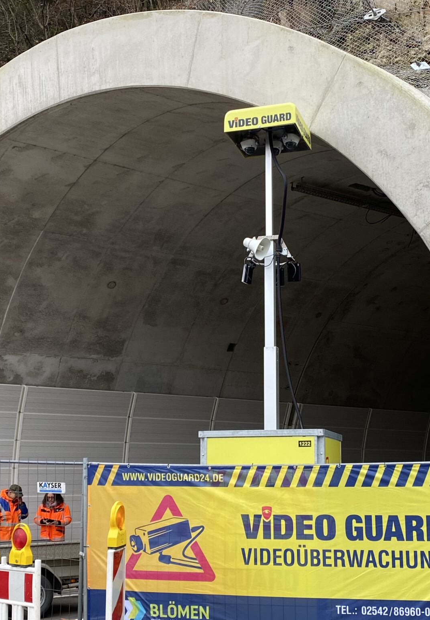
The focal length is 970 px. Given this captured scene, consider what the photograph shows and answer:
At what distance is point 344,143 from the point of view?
31.5 ft

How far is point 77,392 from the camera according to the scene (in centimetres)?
1484

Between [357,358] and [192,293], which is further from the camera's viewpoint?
[357,358]

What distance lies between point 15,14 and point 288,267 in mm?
18271

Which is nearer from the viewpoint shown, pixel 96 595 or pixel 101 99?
pixel 96 595

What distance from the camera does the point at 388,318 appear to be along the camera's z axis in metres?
19.2

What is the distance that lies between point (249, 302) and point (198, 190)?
329cm

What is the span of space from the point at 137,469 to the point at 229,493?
910 millimetres

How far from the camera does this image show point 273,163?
10389 mm

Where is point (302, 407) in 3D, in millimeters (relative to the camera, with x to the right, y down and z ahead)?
(1682, 1878, 18378)

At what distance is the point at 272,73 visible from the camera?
1028 centimetres

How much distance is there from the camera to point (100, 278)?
47.9 ft

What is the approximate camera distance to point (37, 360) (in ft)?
47.8

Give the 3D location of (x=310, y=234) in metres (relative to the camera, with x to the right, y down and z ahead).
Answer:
(1.52, -1.20, 15.44)

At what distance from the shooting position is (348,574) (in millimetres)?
7413

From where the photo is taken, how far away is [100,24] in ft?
38.2

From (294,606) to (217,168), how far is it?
726cm

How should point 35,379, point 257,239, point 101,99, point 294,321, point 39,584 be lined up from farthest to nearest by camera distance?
point 294,321 > point 35,379 > point 101,99 > point 257,239 > point 39,584

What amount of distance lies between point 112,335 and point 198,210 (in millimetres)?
2473

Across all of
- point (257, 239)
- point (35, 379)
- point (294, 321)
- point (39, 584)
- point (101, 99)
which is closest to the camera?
point (39, 584)

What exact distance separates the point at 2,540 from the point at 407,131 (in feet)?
22.5

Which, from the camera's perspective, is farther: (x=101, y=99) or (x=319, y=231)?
(x=319, y=231)

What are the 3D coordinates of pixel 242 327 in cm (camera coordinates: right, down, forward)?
(48, 32, 1692)
